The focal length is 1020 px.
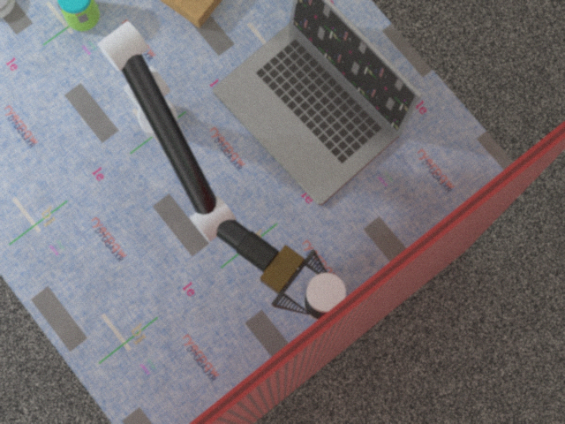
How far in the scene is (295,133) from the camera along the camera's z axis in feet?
6.86

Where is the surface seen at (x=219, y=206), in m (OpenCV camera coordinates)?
(-0.116, -0.011, 1.886)

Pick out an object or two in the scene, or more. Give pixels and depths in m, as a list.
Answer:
- laptop (320, 98): 2.109 m

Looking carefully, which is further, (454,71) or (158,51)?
(454,71)

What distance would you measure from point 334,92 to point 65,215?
60.2 cm

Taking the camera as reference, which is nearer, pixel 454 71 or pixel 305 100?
pixel 305 100

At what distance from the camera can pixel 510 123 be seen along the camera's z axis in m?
2.96

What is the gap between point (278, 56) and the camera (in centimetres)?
212.8

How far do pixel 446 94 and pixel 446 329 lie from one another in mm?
918

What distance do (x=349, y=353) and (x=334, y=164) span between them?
0.89m

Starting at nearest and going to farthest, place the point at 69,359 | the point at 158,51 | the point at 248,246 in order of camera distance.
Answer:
1. the point at 248,246
2. the point at 69,359
3. the point at 158,51

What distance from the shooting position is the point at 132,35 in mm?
1767

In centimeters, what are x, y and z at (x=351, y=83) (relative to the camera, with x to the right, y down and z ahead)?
(14.2, -26.4, 210.2)

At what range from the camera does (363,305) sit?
1617 mm

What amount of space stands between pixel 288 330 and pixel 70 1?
79.1cm

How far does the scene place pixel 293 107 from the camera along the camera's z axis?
2.10m

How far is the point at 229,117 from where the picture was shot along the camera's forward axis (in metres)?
2.11

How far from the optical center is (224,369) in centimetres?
200.1
